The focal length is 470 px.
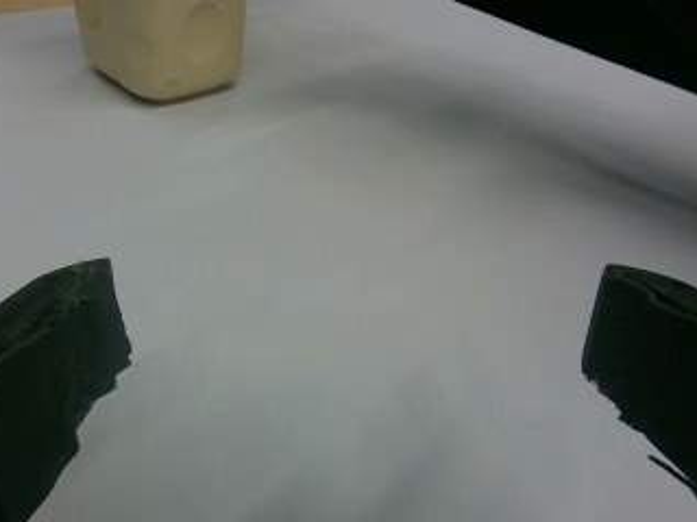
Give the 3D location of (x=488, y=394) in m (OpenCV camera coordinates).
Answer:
(0.052, 0.050, 0.182)

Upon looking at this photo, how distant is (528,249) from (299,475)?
0.171 m

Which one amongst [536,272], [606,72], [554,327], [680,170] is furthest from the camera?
[606,72]

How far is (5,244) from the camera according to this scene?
0.591 feet

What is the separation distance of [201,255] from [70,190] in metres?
0.075

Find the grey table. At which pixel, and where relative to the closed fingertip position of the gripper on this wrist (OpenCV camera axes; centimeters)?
[336, 270], offset (-0.5, -0.3, 9.8)

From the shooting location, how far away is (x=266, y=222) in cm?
22.5

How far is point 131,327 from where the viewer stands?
167 millimetres

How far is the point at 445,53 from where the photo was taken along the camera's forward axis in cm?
45.4

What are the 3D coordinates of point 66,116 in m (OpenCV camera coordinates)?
(-0.160, -0.082, 0.254)

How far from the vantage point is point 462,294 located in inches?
8.59

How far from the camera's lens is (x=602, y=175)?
1.096 feet

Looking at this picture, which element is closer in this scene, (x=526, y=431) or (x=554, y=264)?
(x=526, y=431)

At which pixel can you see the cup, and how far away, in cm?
(162, 42), 25.3 cm

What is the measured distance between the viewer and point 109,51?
264 mm

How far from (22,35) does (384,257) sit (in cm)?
30.5

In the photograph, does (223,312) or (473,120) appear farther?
(473,120)

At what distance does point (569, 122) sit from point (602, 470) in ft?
0.977

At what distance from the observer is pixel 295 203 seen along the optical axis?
24.1 cm
